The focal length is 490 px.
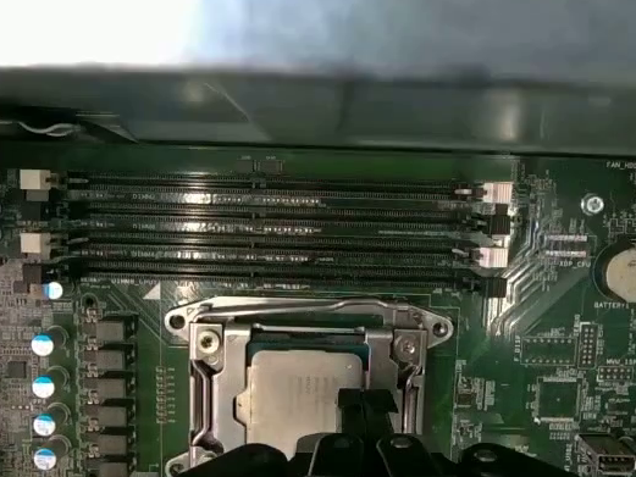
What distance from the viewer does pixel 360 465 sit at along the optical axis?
104 millimetres

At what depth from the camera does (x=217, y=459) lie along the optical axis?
0.111 m

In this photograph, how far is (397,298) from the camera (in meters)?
0.174

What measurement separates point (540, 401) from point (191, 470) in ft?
0.434

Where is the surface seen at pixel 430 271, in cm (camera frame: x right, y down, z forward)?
(4.0, 1.2, 17.1)

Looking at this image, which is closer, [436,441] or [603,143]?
[603,143]

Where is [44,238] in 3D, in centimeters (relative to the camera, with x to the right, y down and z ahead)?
(-8.8, 0.0, 15.8)

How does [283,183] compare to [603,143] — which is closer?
[603,143]

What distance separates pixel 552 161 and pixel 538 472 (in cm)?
10.9

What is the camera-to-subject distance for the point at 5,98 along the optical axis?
115 mm

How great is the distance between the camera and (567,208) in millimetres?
170

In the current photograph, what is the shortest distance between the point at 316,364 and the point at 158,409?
6.3 cm

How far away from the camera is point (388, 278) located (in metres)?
0.172

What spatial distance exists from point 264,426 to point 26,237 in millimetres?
102

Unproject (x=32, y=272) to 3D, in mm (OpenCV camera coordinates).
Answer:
(-93, 11, 159)

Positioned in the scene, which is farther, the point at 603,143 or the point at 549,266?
the point at 549,266

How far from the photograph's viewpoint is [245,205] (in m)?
0.171

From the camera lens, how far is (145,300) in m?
0.177

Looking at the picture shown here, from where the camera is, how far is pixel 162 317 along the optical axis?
0.178m

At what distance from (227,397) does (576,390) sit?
0.129 metres

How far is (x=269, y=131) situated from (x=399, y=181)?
0.172 feet
